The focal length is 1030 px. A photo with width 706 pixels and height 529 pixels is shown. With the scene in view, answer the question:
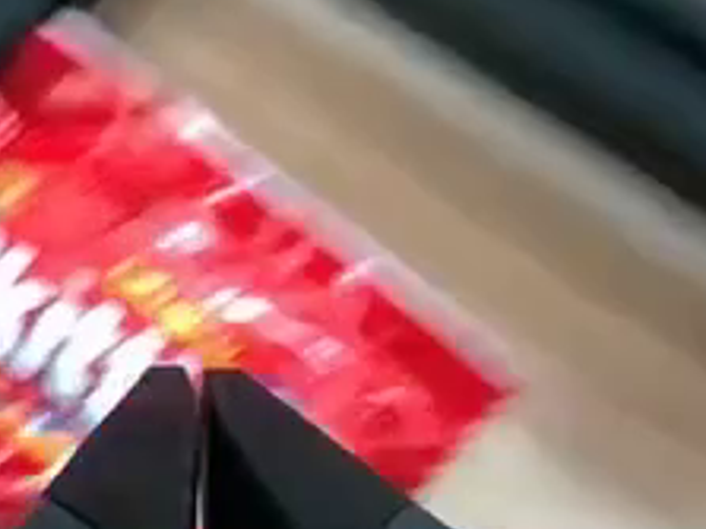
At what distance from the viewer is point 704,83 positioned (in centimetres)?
13.4

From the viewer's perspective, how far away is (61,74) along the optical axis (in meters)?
0.132

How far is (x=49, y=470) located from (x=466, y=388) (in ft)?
0.178

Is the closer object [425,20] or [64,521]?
[64,521]

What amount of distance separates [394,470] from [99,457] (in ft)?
0.205

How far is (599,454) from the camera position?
5.58 inches

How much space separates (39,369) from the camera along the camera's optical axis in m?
0.125

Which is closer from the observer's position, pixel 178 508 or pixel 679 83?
pixel 178 508

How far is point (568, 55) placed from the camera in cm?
13.5

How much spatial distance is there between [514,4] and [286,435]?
0.071 meters

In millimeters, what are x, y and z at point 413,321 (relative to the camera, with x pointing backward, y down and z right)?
(-138, 7, 7)

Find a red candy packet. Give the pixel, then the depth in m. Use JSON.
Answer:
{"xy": [261, 299], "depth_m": 0.134}

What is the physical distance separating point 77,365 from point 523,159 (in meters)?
0.066

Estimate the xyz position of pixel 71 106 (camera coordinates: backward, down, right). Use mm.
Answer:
(-132, -21, -37)

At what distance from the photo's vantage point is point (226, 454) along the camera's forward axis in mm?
85

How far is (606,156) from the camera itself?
14.7 centimetres

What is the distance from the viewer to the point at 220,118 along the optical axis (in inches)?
5.69

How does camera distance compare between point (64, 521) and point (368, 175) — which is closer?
point (64, 521)
